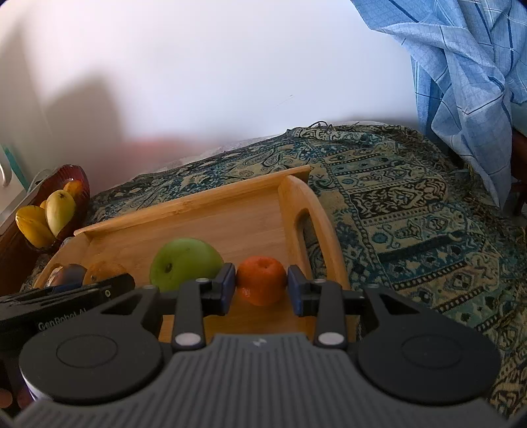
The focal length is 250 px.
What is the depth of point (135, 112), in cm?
50.2
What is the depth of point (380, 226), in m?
0.213
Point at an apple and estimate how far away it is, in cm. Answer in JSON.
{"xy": [186, 262], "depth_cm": 15.5}
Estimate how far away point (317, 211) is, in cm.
19.3
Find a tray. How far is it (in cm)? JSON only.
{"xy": [231, 211], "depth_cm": 28.0}
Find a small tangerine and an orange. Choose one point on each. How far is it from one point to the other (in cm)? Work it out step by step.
Small tangerine: at (261, 280), depth ~ 13.2 cm
Orange: at (104, 272), depth ~ 18.4 cm
Gap in the image plane ~ 14.2 cm
Depth gap = 18.4 - 13.2 = 5.2 cm
Total distance = sqrt(gap in the image plane**2 + depth gap**2) = sqrt(14.2**2 + 5.2**2) = 15.1 cm
